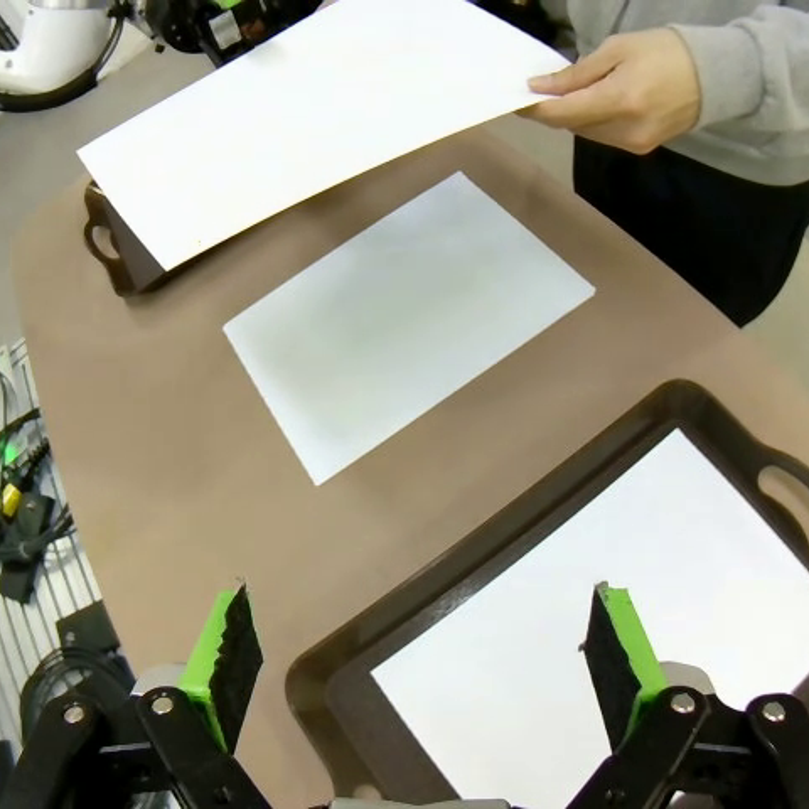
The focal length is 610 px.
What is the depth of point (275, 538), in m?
0.483
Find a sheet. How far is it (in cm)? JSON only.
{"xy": [492, 691], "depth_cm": 39.6}
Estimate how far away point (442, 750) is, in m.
0.384
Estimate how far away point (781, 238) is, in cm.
61.7
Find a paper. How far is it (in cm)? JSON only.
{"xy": [444, 287], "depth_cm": 55.3}
